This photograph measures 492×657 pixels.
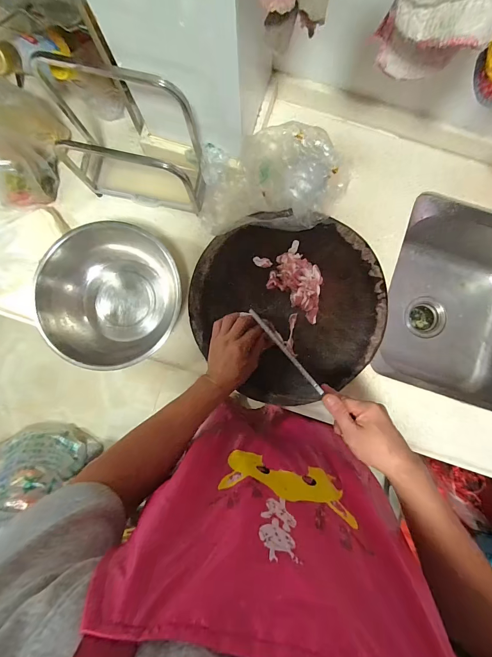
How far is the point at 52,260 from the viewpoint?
1.815 ft

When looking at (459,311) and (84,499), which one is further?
(459,311)

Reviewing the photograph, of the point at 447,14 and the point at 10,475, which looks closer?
the point at 447,14

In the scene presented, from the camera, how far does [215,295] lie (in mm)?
582

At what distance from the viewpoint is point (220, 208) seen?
2.066 feet

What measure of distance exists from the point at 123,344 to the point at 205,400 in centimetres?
24.5

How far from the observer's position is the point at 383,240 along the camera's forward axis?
2.056 feet

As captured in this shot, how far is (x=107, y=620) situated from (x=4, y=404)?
170.8cm

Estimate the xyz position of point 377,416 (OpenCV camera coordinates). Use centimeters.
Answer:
(17.5, 11.7, 40.9)

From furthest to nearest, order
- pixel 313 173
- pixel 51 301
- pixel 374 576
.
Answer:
pixel 51 301 > pixel 313 173 > pixel 374 576

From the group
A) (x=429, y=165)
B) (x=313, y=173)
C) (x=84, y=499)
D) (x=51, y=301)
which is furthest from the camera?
(x=429, y=165)

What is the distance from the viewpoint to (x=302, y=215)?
1.767 feet

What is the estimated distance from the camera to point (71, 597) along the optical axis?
0.639 ft

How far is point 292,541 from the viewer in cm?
25.2

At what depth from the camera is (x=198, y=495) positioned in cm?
31.1

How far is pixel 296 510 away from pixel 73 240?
561 millimetres

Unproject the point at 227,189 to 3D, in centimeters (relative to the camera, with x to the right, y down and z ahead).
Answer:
(-4.0, -29.6, 65.1)

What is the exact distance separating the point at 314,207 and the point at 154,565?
1.764 feet

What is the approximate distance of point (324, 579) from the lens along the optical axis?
0.746 feet

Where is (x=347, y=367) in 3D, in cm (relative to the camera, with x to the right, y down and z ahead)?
(18.7, 7.1, 56.5)

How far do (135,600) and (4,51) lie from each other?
0.677 meters

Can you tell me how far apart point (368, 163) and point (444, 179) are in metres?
0.158

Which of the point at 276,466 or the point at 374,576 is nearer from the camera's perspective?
the point at 374,576
